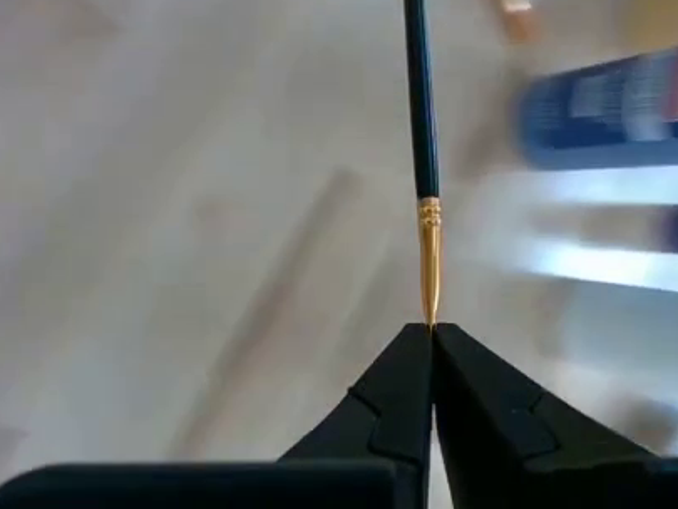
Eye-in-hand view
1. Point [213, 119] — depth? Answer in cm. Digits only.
19.7
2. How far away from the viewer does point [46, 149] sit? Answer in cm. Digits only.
17.3
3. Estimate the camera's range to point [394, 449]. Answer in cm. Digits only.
6.0
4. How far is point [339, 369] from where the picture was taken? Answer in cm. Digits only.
23.0
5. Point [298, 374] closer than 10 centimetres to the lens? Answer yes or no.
no
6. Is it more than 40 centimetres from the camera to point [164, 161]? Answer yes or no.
no
